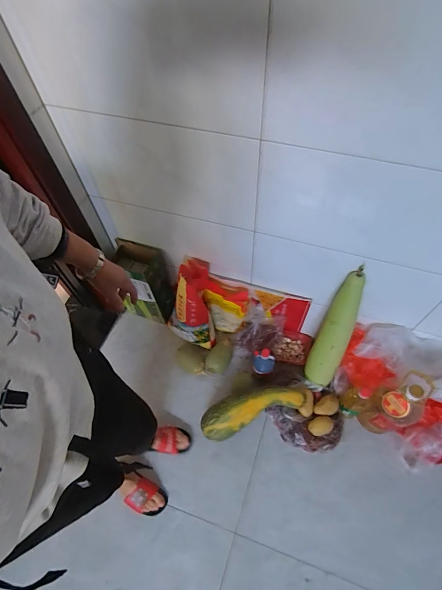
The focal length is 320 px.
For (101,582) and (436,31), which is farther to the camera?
(101,582)

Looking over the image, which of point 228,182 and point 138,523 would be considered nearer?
point 228,182

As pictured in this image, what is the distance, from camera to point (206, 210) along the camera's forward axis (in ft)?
3.256

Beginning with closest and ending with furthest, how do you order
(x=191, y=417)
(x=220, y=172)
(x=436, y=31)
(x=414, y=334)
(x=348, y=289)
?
(x=436, y=31), (x=220, y=172), (x=348, y=289), (x=414, y=334), (x=191, y=417)

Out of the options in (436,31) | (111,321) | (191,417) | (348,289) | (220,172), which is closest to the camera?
(436,31)

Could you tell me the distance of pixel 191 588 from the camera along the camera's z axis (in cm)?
94.8

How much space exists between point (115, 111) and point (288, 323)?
97.6cm

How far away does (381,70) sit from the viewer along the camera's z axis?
1.935ft

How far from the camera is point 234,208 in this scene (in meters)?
0.956

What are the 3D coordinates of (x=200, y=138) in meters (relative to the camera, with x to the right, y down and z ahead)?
(-0.050, -0.383, 0.801)

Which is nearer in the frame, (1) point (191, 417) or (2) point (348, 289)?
(2) point (348, 289)

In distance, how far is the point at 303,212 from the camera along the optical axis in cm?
88.5

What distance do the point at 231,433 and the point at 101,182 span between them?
95.2 cm

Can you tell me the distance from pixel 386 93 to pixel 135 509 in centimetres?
131.8

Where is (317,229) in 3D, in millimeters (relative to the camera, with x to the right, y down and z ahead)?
(271, -184, 906)

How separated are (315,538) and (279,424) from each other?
35.2cm

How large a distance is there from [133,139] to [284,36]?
0.425 meters

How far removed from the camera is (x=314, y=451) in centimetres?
111.3

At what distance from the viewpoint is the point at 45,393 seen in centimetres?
26.1

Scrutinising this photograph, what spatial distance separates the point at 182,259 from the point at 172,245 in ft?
0.225

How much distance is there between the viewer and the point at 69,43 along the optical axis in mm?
727

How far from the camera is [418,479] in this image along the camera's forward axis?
1.058 meters

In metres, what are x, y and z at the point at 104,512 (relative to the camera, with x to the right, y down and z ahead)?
(-0.385, 0.722, 1.051)
